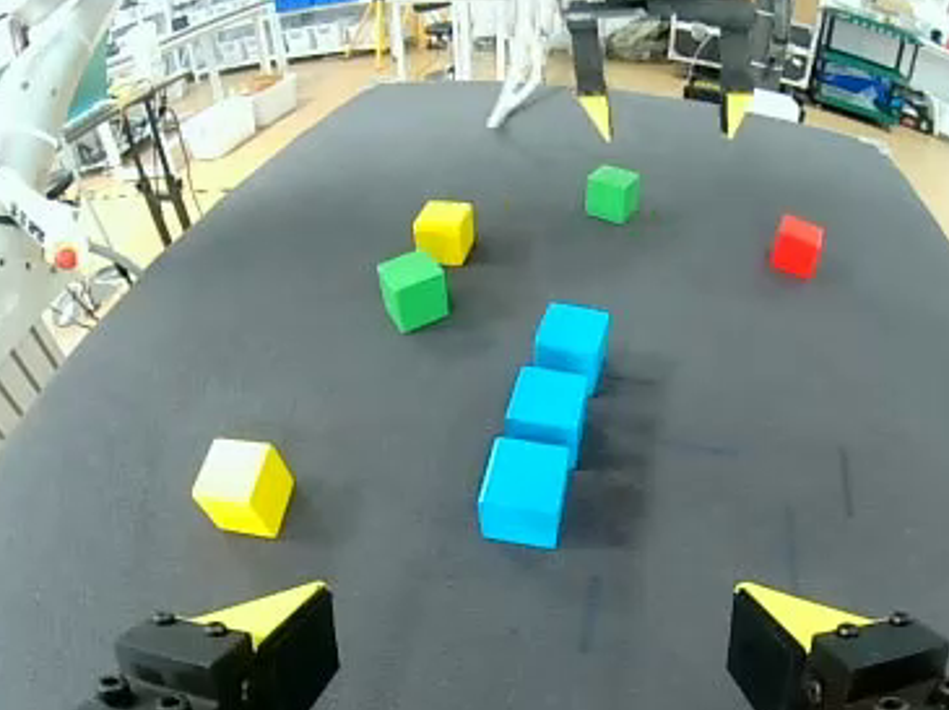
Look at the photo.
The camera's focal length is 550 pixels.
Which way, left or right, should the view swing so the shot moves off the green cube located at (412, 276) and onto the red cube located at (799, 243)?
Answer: right
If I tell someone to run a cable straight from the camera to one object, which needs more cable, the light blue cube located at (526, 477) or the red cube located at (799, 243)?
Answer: the red cube
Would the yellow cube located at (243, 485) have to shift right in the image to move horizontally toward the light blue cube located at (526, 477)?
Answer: yes
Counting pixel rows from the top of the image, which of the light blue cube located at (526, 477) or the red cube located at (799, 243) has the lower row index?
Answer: the red cube
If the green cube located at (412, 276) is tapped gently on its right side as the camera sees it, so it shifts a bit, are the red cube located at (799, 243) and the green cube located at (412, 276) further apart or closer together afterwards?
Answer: further apart
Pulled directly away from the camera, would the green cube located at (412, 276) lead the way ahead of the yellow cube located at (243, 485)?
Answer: yes
